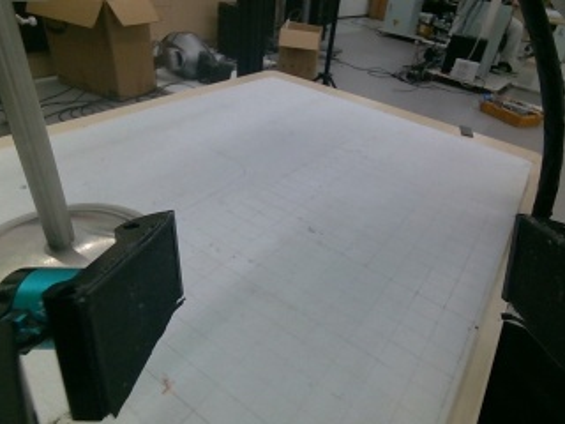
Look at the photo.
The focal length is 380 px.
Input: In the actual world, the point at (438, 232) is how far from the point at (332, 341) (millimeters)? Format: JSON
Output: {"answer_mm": 190}
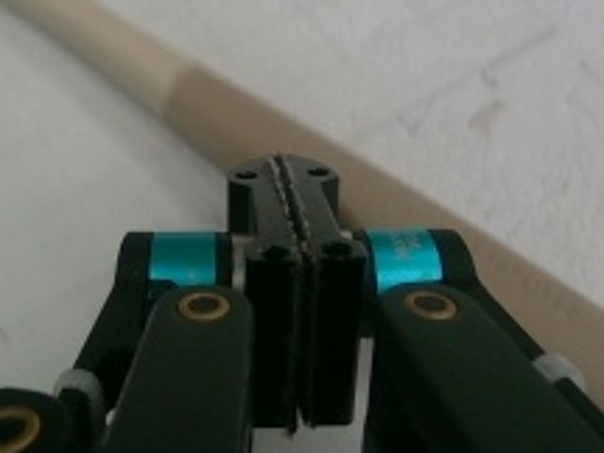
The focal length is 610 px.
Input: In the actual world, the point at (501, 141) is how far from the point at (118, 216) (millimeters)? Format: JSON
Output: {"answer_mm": 84}
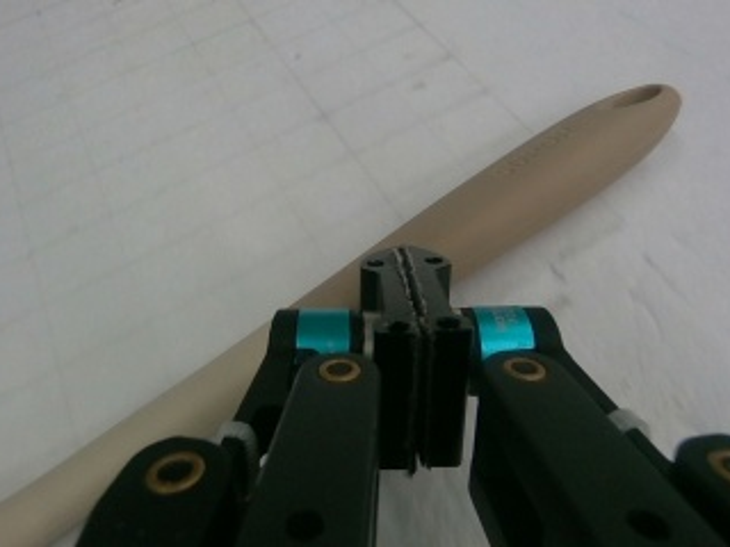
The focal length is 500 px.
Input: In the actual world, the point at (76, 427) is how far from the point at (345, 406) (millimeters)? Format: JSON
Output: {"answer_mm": 87}
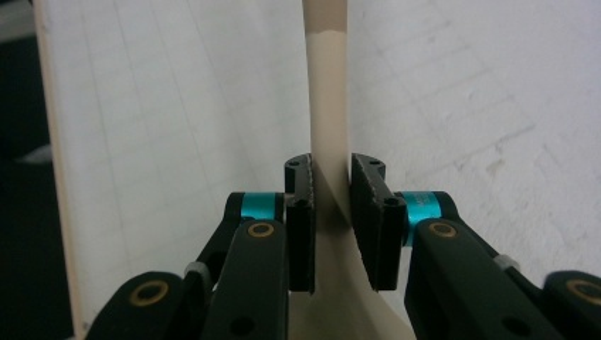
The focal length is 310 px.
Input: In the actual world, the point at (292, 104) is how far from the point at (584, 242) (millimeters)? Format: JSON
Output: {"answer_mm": 152}
